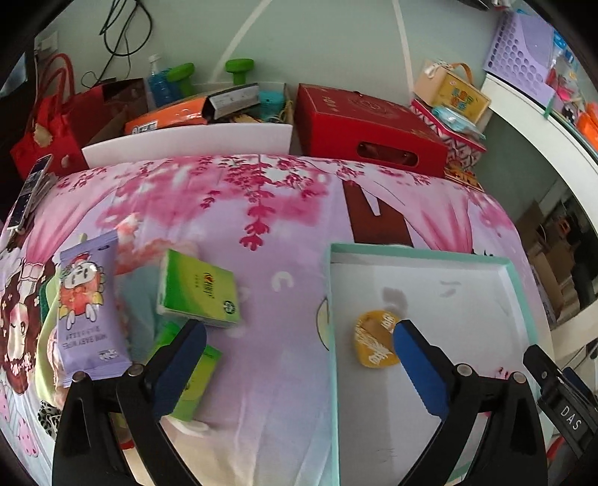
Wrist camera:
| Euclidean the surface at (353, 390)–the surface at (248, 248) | 163 mm. |
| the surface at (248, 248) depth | 225 mm. |
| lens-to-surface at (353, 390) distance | 160 mm. |
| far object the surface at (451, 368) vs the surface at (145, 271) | The surface at (145, 271). |
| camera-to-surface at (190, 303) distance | 144 mm. |
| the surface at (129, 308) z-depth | 133 mm. |
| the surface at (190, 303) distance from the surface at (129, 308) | 52 mm. |
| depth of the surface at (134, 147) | 285 mm. |
